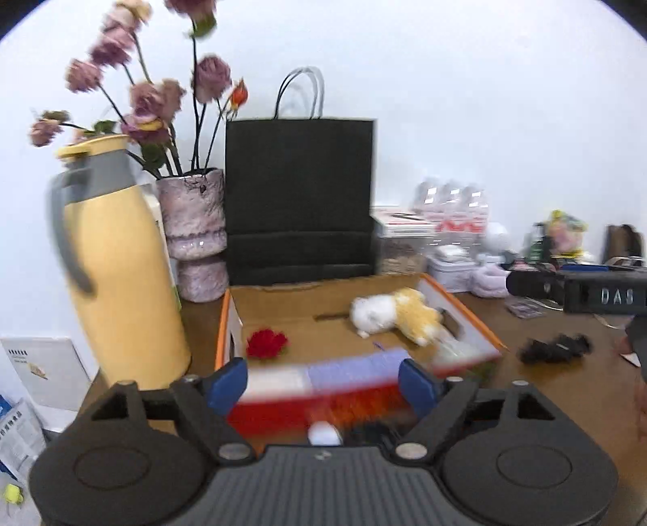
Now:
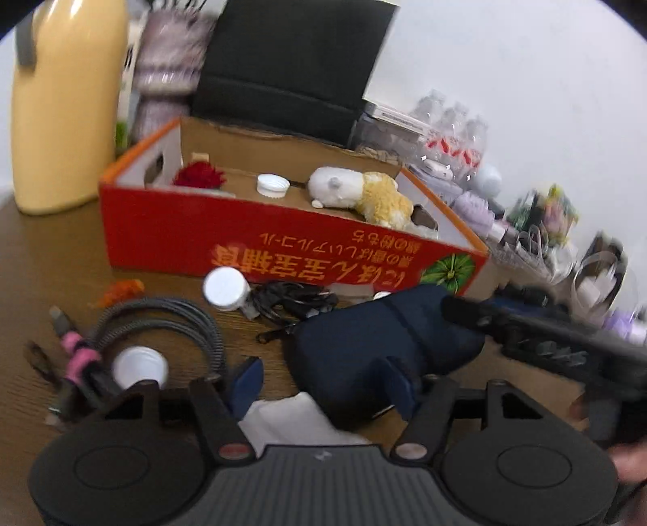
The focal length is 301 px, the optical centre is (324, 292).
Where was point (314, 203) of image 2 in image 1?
[360, 334]
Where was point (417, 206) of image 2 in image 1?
[443, 312]
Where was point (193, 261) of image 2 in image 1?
[296, 429]
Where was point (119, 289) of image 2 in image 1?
hidden
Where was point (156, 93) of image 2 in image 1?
[193, 258]
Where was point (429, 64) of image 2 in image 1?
[415, 152]
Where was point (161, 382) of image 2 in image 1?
hidden
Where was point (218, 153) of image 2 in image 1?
[270, 309]
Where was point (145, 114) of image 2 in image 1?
[189, 278]
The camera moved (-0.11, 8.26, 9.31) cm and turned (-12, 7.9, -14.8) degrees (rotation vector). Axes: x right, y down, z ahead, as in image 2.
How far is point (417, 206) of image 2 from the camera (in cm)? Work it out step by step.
Match in image 1: (443, 312)
Lens distortion: too large to triangulate
Estimated depth ≈ 36.2 cm
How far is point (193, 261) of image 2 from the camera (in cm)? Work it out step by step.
Match in image 1: (296, 429)
Lens distortion: too large to triangulate
Estimated depth ≈ 19.7 cm
